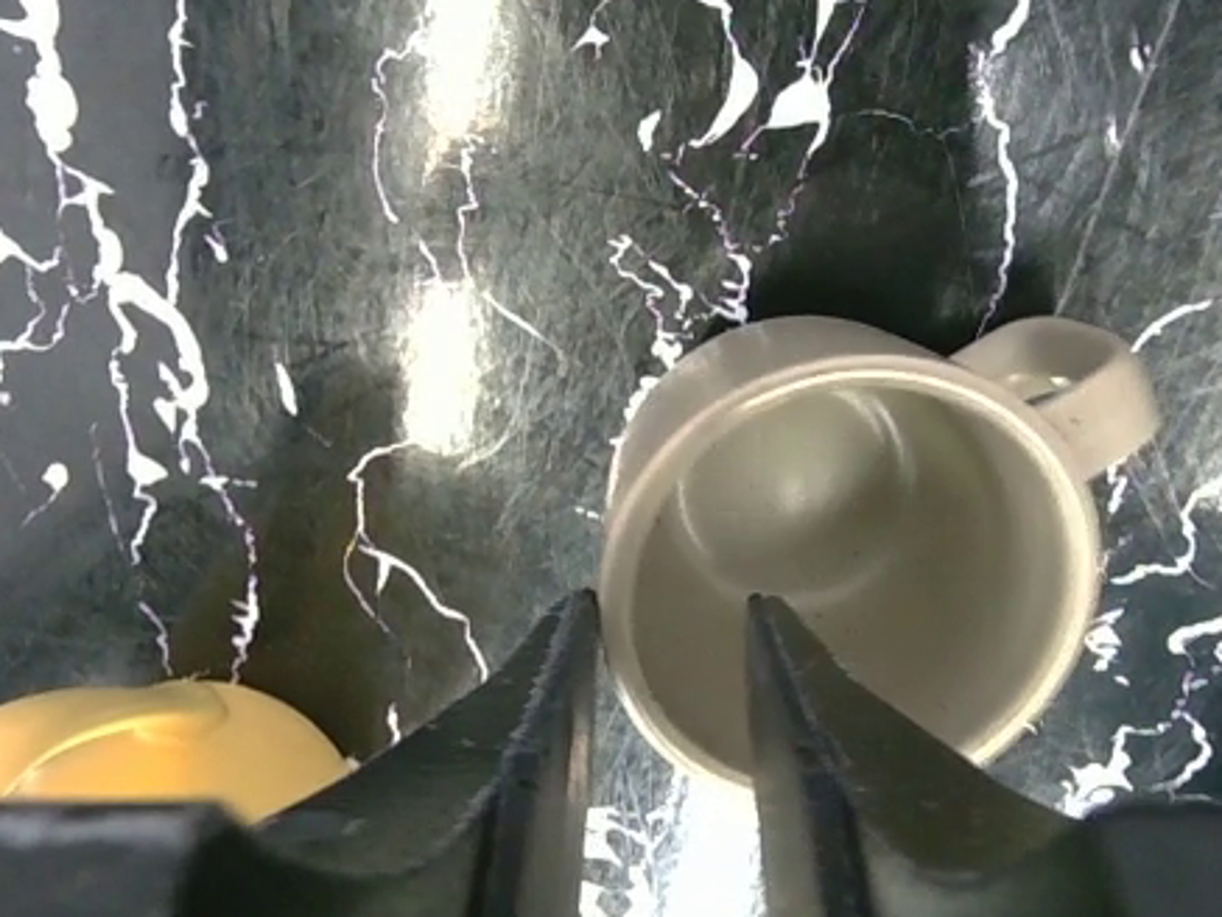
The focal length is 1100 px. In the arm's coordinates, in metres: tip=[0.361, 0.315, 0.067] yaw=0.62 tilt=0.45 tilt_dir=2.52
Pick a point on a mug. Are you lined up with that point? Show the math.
Mug: pixel (834, 468)
Going straight down, the gripper lands at: (669, 621)
Error right in the picture ~ 0.021 m
Error up in the picture ~ 0.002 m
Picture right, in the arm's axes = (cos(yaw), sin(yaw)) = (cos(0.62), sin(0.62)) = (0.814, 0.581)
Picture up, in the arm's axes = (-sin(yaw), cos(yaw)) = (-0.581, 0.814)
Move = error right * picture right + error up * picture up = 0.021 * (0.814, 0.581) + 0.002 * (-0.581, 0.814) = (0.016, 0.014) m
Target = tip + move = (0.361, 0.315) + (0.016, 0.014) = (0.377, 0.329) m
Length of the move = sqrt(0.016**2 + 0.014**2) = 0.021 m
Lined up (within 0.02 m)? 0.021 >= 0.02, so no
